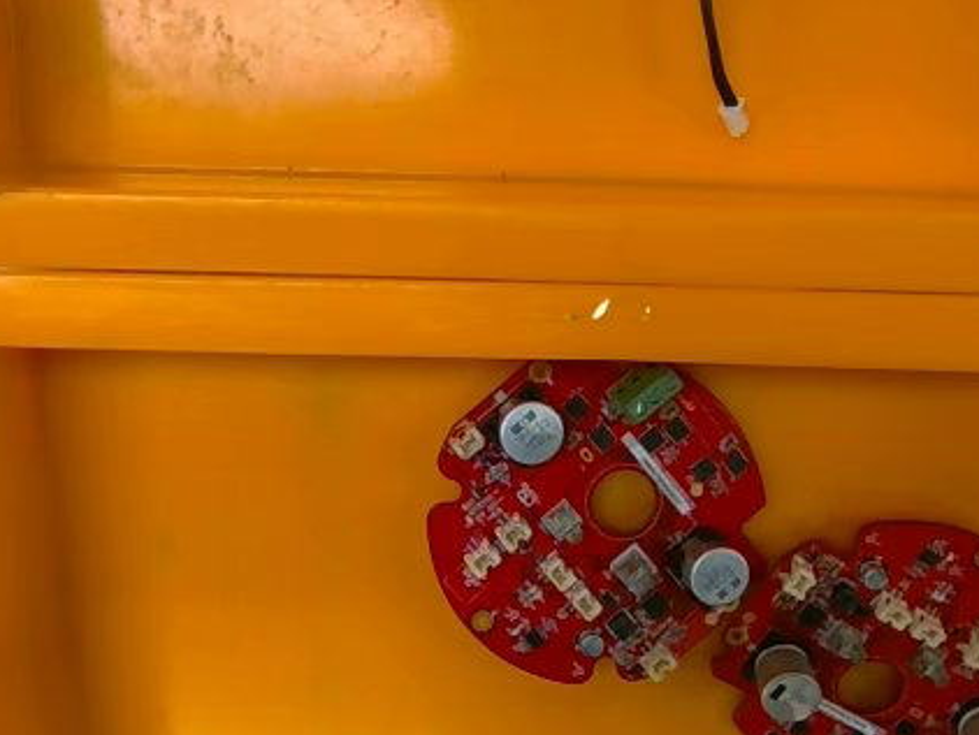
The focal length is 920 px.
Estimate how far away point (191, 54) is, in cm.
22.2
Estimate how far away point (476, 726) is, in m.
0.272
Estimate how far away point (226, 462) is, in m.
0.249
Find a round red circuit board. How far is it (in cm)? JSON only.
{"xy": [532, 569], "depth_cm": 24.6}
